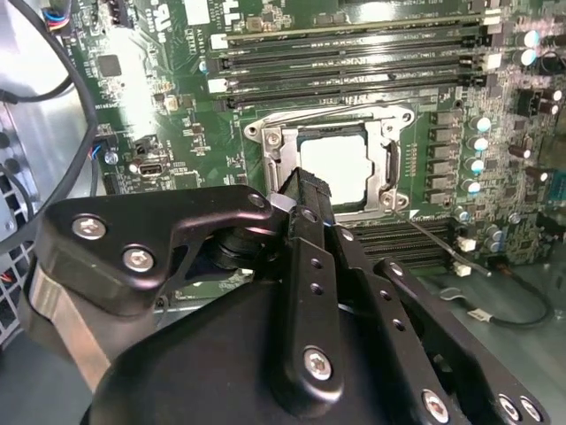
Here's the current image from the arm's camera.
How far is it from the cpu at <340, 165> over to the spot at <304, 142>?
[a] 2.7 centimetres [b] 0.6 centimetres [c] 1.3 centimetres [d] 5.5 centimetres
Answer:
[a] 2.7 centimetres
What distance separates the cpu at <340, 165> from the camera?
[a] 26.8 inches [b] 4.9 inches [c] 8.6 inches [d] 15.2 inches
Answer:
[c] 8.6 inches
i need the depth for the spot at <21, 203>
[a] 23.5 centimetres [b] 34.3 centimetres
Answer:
[a] 23.5 centimetres
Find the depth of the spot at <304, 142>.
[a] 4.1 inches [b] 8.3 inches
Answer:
[b] 8.3 inches
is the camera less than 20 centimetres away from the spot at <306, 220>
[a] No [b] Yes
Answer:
[b] Yes
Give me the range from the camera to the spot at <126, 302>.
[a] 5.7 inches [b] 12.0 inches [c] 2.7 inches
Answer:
[c] 2.7 inches
